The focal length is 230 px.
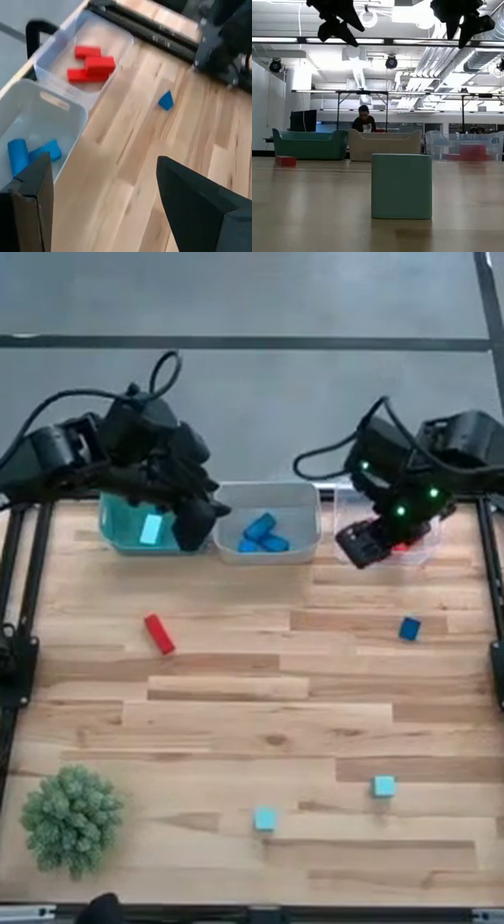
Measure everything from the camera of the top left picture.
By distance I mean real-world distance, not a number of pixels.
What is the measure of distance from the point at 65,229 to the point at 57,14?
6.220 ft

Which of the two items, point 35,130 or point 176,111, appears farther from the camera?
point 176,111

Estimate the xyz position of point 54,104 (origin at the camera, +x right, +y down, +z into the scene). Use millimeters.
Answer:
(-129, -38, 397)

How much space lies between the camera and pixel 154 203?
0.423 metres

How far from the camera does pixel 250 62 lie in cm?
71.4

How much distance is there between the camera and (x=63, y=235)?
35.1 cm

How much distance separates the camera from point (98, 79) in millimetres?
506

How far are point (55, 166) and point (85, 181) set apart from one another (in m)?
0.060

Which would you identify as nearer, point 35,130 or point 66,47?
point 35,130

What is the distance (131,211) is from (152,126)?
0.187 m

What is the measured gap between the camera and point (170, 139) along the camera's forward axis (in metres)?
0.499

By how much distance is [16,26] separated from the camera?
164.9 cm

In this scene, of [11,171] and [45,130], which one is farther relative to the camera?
[45,130]

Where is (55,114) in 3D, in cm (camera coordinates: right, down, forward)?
(-13.3, -2.2, 41.6)

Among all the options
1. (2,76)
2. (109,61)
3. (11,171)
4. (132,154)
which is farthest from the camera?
(2,76)

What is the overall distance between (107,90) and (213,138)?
265 millimetres

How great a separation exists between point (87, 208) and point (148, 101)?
275 millimetres

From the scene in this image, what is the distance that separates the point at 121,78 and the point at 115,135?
0.501ft

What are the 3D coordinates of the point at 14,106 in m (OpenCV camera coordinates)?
(-0.201, -0.036, 0.388)

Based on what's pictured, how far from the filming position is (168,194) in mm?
92

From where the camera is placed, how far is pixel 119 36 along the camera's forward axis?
609mm

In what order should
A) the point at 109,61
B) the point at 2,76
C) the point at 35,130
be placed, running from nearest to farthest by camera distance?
the point at 35,130
the point at 109,61
the point at 2,76

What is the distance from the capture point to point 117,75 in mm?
542
